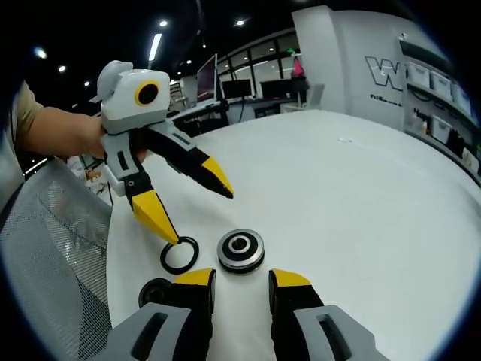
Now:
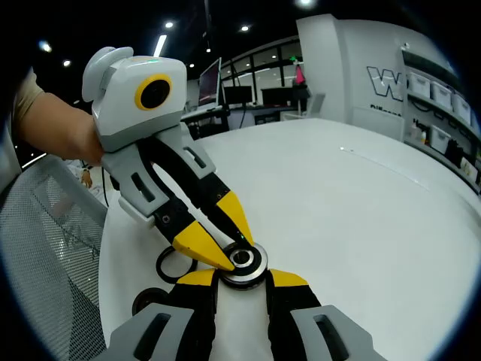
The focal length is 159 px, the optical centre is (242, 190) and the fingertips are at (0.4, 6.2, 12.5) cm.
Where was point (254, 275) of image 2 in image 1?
[251, 259]
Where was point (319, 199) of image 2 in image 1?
[317, 191]
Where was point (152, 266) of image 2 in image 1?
[156, 258]
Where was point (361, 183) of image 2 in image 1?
[359, 174]
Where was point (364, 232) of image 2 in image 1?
[362, 223]
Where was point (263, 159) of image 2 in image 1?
[262, 152]
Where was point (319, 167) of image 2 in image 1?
[317, 159]
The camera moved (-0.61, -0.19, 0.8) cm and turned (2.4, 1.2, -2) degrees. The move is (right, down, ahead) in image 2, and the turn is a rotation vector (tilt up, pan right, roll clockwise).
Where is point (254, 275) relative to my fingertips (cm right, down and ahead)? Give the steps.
In image 1: (251, 259)
Lens distortion: small
Without the rotation = (251, 259) rotated by (-2.4, -1.2, 2) degrees = (245, 267)
Disparity in x = 245 - 254 = -9 px, too small to triangulate
Estimated depth ≈ 11.1 cm
Right of the camera ≈ 0.9 cm
Down from the camera ≈ 6.6 cm
Offset = (right, down, depth) - fingertips = (0.9, 6.6, 11.1) - (0.4, 6.2, 12.5) = (0.5, 0.4, -1.4) cm
Between the fingers? yes
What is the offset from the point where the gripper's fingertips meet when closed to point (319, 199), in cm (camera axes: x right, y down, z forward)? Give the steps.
In image 1: (317, 191)
Lens distortion: small
Without the rotation = (317, 191) rotated by (-2.4, -1.2, 2) degrees = (313, 200)
Disparity in x = 313 - 319 = -6 px, too small to triangulate
Estimated depth ≈ 20.5 cm
Right of the camera ≈ 10.9 cm
Down from the camera ≈ 1.3 cm
Offset = (right, down, depth) - fingertips = (10.9, 1.3, 20.5) - (0.4, 6.2, 12.5) = (10.5, -4.9, 8.0) cm
Between the fingers? no
